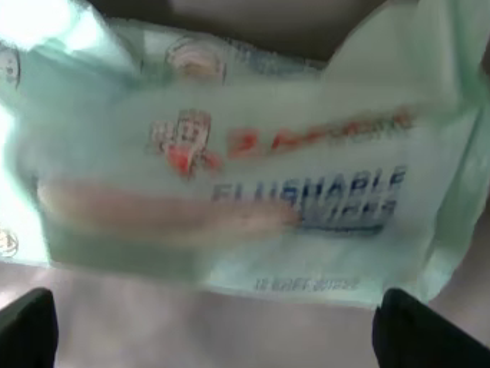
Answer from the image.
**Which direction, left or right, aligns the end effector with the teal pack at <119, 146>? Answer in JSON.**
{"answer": "left"}

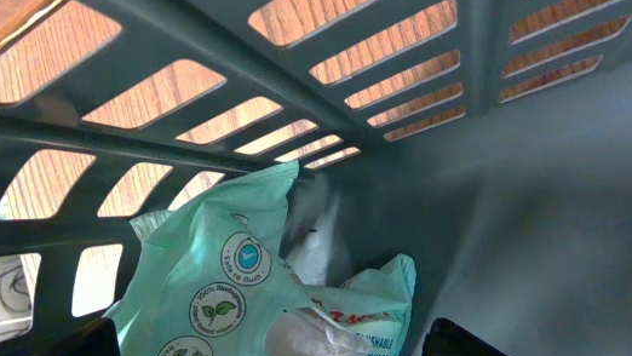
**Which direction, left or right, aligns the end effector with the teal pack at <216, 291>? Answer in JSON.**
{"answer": "left"}

